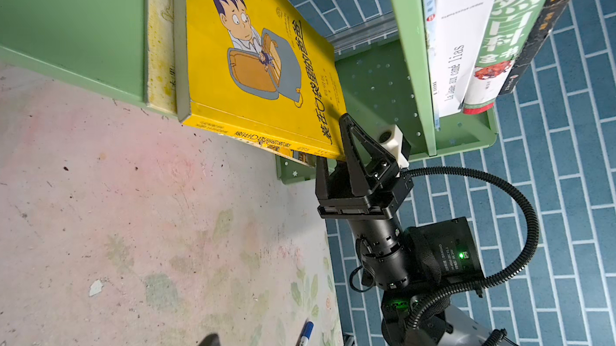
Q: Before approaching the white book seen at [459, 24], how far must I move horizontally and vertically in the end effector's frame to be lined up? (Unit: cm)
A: Right: 7.6 cm, up: 8.5 cm
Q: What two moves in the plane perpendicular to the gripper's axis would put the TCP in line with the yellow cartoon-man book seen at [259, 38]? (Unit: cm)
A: Left: 4.1 cm, up: 7.3 cm
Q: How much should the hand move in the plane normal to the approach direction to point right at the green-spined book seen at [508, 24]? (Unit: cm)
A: Right: 11.1 cm, up: 8.4 cm
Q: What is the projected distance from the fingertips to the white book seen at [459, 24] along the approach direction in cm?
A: Roughly 10.2 cm
